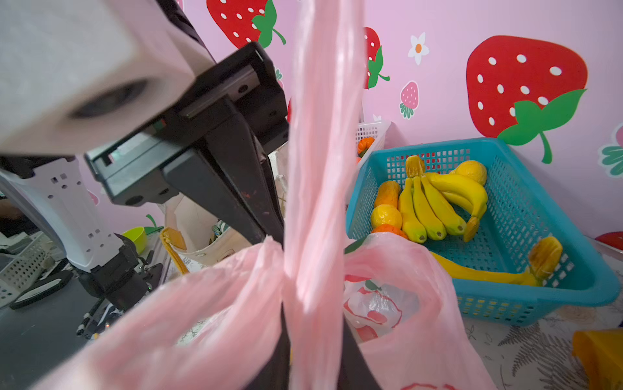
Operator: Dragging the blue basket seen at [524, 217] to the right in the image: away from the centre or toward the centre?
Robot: away from the centre
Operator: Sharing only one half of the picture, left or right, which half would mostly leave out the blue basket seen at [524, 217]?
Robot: left
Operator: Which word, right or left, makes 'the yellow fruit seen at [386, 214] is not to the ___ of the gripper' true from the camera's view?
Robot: left
